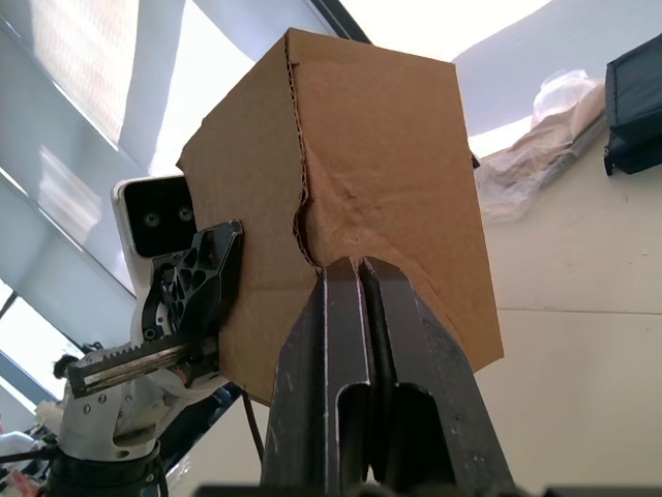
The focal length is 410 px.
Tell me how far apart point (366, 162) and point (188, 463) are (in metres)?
0.653

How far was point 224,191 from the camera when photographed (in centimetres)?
15.0

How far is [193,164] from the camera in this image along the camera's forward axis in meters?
0.176

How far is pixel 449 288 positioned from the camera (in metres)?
0.128

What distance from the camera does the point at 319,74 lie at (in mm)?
108

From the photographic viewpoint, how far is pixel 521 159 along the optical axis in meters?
0.514

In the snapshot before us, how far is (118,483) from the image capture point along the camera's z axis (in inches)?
9.95

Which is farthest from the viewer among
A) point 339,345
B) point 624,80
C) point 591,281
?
point 624,80

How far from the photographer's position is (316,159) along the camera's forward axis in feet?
0.346

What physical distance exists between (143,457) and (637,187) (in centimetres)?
46.8

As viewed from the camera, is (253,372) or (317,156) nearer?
(317,156)

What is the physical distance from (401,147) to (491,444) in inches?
3.46

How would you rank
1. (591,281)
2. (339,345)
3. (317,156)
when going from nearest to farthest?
(339,345)
(317,156)
(591,281)

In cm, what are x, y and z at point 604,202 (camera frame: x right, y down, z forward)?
(26.7, -4.1, 39.3)

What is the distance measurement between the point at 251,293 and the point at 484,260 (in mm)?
81

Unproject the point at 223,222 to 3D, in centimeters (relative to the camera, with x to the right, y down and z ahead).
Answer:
(-4.1, -0.8, 15.5)

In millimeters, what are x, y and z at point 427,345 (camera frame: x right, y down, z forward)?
(16, 16, 66)

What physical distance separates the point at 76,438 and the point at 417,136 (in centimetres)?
26.6

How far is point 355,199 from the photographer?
0.367 feet

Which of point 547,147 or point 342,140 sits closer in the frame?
point 342,140

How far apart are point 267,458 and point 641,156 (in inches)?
18.29

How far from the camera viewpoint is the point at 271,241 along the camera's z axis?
12.3cm

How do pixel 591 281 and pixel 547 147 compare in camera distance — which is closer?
pixel 591 281
